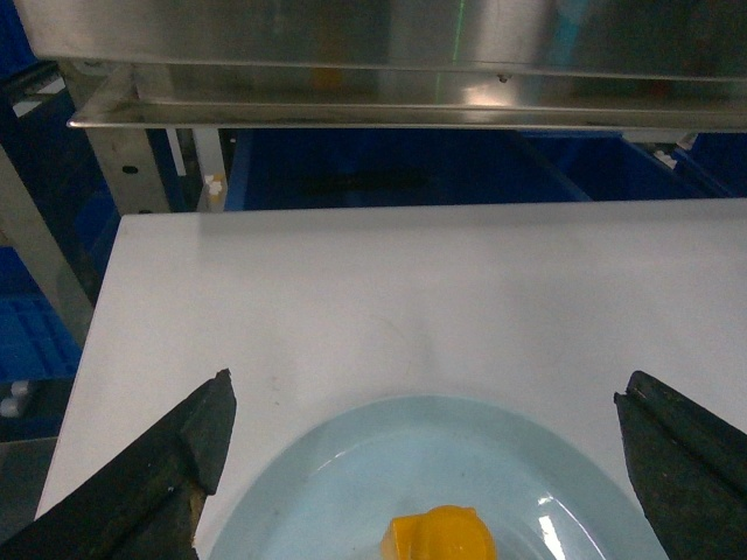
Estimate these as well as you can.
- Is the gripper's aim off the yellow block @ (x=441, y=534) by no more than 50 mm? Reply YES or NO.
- NO
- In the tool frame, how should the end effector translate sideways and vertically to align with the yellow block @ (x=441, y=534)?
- 9 mm right, then 65 mm down
